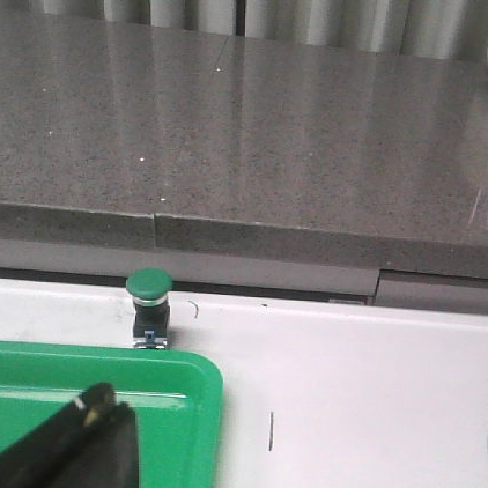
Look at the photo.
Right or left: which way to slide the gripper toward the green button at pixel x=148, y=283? left
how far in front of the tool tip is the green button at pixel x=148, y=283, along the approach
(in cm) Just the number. 35
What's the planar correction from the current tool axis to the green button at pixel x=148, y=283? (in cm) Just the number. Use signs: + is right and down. [-13, 11]
